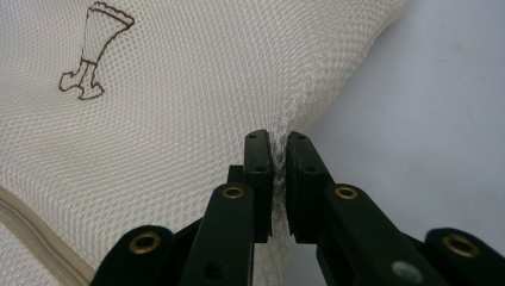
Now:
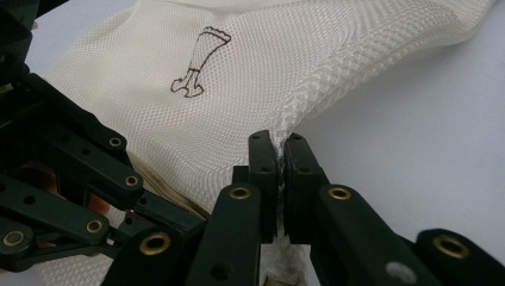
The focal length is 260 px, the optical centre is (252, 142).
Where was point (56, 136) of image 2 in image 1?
moved
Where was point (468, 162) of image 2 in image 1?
[404, 162]
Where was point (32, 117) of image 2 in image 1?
moved
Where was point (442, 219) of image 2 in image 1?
hidden
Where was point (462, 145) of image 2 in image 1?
[398, 142]
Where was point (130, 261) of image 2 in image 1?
on the gripper
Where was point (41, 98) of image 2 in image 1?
moved
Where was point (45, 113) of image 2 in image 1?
moved
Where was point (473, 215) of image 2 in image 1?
[410, 228]
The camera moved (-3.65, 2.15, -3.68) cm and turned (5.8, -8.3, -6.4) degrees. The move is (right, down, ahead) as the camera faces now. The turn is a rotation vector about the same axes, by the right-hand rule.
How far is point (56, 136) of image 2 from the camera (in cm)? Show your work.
Same point in image 1: it moved, so can't triangulate
Estimated depth ~ 12.4 cm
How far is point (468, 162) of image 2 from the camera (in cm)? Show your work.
Same point in image 1: (404, 162)
Lens distortion: small
Without the rotation = (404, 162) rotated by (-5.8, 8.3, 6.4) degrees = (458, 214)
Parallax in y = 214 - 162 = 52 px
Pixels from centre = 214 - 142 = 72 px
Depth = (focal length * move down - pixels from centre * move ahead) / parallax = (260 * 2.15 - 72 * (-3.68)) / 52 = (559 - (-264.96)) / 52 = 823.96 / 52 = 15.8 cm
